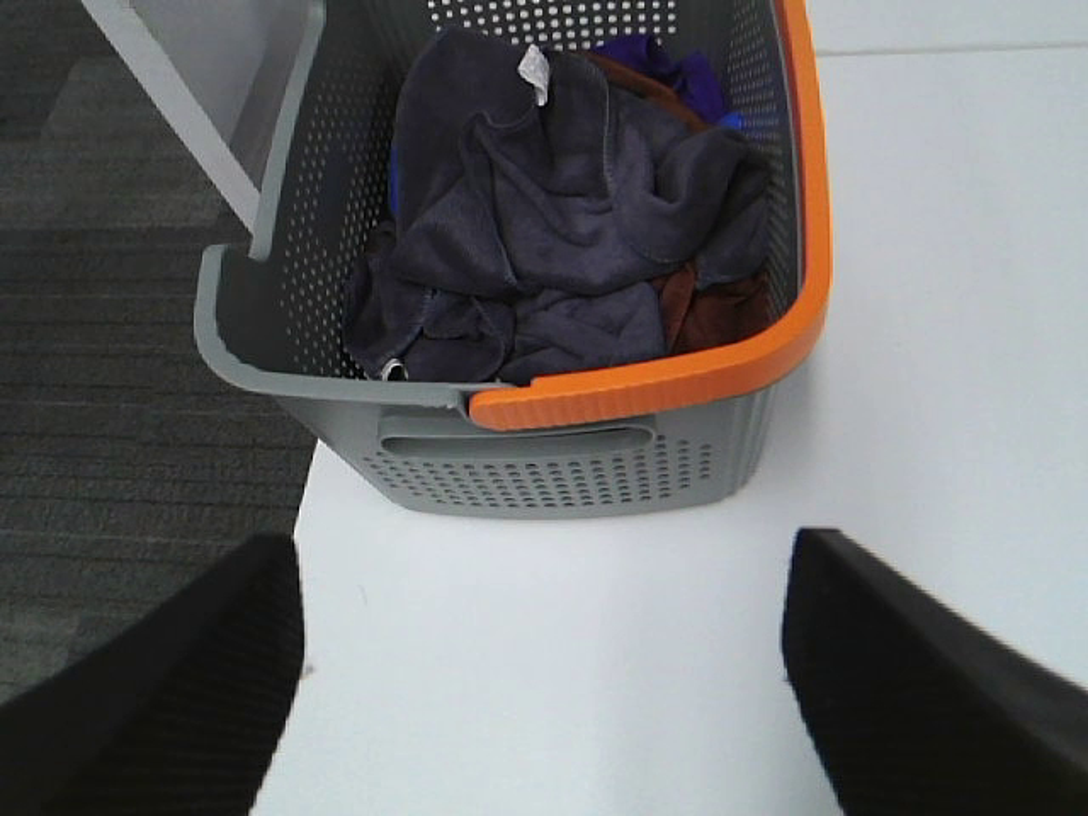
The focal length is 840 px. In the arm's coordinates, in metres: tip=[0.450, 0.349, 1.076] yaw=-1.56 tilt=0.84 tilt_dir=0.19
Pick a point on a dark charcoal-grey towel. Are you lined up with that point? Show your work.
Dark charcoal-grey towel: at (544, 223)
Where the gripper would land if lowered vertically: (656, 734)
Error right in the image: about -0.048 m
Error up in the image: about 0.282 m
Image right, in the arm's axes = (cos(yaw), sin(yaw)) = (cos(-1.56), sin(-1.56)) = (0.011, -1.000)
Image up, in the arm's axes = (-sin(yaw), cos(yaw)) = (1.000, 0.011)
Move = error right * image right + error up * image up = -0.048 * (0.011, -1.000) + 0.282 * (1.000, 0.011) = (0.281, 0.051) m
Goal = tip + move = (0.450, 0.349) + (0.281, 0.051) = (0.731, 0.400) m
Distance to move = sqrt(0.281^2 + 0.051^2) = 0.286 m
Lined up (within 0.02 m)? 0.286 >= 0.02, so no
